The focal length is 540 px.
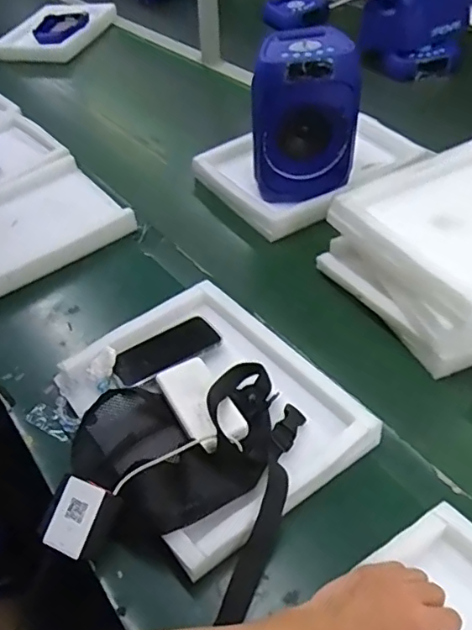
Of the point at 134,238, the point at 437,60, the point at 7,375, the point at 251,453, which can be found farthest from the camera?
the point at 437,60

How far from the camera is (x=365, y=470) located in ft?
2.172

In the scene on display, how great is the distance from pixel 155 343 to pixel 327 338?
32.5 centimetres

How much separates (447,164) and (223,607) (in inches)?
29.26

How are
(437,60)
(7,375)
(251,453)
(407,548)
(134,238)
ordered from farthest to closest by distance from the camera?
(437,60)
(134,238)
(7,375)
(251,453)
(407,548)

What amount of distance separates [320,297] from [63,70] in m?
1.448

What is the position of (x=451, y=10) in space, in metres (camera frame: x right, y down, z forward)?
(0.519, -0.745, 1.477)

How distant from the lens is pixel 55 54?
1816 mm

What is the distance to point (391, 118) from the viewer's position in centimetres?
141.3

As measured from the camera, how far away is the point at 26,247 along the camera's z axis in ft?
3.525

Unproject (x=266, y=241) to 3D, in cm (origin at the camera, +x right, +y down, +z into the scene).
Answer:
(5.2, -13.3, 103.1)

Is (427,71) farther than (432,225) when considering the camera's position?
Yes

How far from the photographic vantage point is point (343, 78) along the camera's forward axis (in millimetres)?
908

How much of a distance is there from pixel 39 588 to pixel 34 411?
0.768 meters

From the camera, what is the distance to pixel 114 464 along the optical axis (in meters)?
0.669

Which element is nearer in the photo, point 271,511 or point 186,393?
point 271,511

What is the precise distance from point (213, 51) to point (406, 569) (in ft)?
4.777

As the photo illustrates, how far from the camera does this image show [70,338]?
85.5cm

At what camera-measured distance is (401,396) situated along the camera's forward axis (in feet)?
2.850

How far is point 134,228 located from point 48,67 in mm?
1164

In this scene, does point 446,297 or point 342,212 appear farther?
point 342,212

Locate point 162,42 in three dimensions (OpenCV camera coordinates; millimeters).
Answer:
(-297, -1057, 2175)

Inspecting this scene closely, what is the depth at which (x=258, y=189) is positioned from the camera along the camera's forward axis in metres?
1.066
